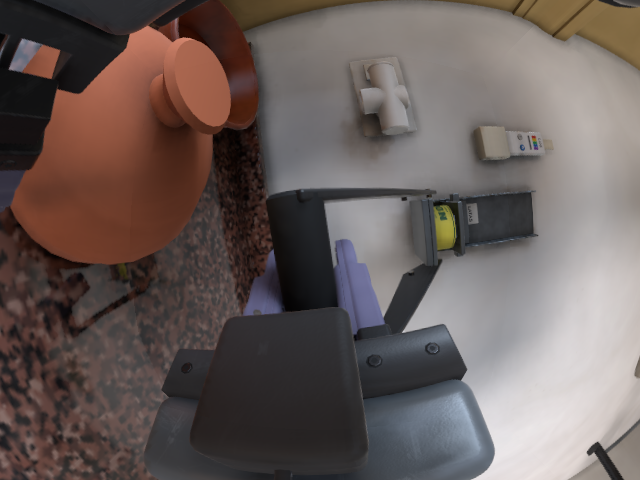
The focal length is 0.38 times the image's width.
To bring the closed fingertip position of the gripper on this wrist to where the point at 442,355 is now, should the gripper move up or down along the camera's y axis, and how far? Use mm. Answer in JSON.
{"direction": "down", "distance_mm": 19}

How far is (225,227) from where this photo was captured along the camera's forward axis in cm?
35.8

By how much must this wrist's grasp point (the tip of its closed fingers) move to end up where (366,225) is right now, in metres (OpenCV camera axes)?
(0.083, -0.039, 0.245)

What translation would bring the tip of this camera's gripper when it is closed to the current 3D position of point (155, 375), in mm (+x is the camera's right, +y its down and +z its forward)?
(-161, 122, 19)

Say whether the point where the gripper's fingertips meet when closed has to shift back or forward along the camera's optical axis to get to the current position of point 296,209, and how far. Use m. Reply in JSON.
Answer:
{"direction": "back", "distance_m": 0.063}

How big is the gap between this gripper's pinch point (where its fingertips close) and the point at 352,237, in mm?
260

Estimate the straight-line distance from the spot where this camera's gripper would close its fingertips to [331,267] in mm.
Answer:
53

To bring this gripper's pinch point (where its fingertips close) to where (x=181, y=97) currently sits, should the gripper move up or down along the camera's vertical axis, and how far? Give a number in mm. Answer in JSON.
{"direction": "up", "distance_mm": 85}

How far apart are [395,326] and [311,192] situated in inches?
5.52

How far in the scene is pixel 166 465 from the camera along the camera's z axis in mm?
33

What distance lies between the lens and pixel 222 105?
13.0 centimetres

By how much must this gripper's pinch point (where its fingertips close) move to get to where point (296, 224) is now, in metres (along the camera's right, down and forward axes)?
(-0.005, -0.021, -0.062)

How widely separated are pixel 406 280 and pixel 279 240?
0.766 feet

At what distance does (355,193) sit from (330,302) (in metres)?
0.058

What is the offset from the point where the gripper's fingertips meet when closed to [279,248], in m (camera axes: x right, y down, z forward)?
(-0.013, -0.011, -0.057)

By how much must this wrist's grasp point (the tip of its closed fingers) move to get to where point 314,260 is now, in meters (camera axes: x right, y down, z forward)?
(0.002, -0.006, -0.059)

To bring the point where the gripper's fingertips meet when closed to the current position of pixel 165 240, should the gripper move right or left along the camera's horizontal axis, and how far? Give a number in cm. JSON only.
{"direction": "left", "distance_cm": 11.1}

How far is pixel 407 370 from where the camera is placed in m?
0.057

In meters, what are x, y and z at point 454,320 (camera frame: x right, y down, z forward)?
(0.257, 0.154, 0.395)

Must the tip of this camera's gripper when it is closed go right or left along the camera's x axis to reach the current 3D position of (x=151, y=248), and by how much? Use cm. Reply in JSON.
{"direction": "left", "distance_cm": 11.5}
